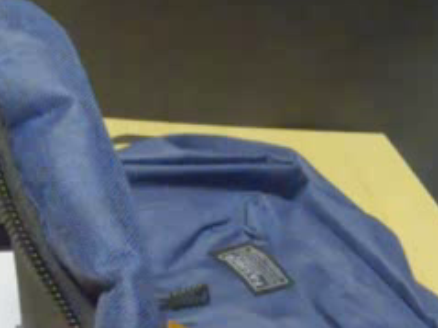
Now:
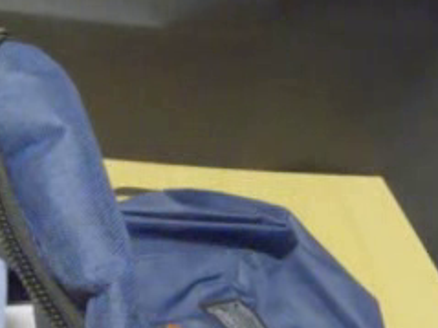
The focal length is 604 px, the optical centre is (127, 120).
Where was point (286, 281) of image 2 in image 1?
[300, 220]
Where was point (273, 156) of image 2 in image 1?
[277, 110]
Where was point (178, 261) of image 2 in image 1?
[184, 208]
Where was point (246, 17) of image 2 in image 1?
out of view
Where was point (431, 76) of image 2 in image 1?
[432, 25]
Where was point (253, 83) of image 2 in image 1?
[254, 34]
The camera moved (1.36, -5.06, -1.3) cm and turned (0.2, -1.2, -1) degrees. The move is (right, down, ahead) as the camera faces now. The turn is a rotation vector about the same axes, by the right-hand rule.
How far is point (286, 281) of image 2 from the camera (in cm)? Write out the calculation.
Same point in image 1: (300, 220)
Lens distortion: too large to triangulate
Depth ≈ 40.8 cm
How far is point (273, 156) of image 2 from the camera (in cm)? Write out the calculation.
Same point in image 1: (277, 110)
Lens distortion: too large to triangulate
Depth ≈ 65.4 cm
